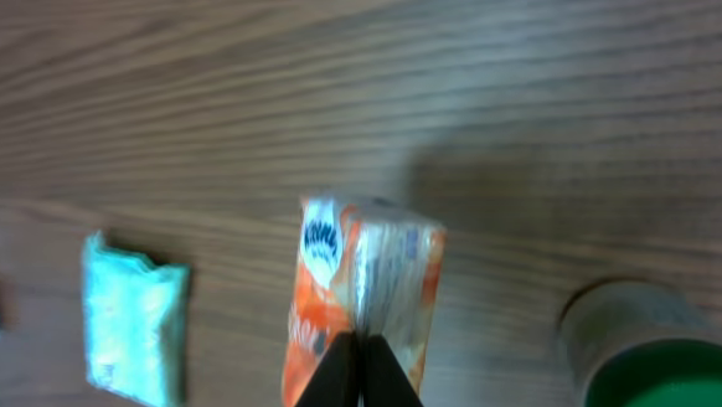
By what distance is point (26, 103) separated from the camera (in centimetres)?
28.9

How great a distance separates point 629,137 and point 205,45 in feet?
0.761

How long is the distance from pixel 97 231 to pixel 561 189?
0.310 m

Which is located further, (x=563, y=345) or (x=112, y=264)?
(x=112, y=264)

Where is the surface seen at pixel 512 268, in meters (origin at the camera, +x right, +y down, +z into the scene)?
(0.081, 0.035, 0.213)

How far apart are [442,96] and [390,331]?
0.469 ft

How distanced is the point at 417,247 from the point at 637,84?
0.505 ft

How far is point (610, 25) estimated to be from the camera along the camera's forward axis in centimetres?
17.7

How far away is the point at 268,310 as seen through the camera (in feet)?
0.870

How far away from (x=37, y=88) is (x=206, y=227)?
0.159m

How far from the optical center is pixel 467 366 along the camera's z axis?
232 mm

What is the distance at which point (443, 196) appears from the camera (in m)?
0.216

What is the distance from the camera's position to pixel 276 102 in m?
0.233

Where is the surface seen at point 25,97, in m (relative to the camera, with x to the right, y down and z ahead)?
(-0.240, -0.076, 0.288)

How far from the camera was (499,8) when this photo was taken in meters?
0.189

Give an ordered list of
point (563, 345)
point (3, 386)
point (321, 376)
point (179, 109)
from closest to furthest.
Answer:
1. point (321, 376)
2. point (563, 345)
3. point (179, 109)
4. point (3, 386)

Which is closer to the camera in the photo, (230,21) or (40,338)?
(230,21)

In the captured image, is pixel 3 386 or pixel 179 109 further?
pixel 3 386

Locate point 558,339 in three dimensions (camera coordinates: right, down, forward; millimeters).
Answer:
(106, 73, 213)

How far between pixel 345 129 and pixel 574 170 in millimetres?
119

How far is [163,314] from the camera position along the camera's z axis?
0.859 feet

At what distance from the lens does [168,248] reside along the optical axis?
279 mm

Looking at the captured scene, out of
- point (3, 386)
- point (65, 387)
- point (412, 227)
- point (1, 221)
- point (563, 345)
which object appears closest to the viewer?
point (412, 227)
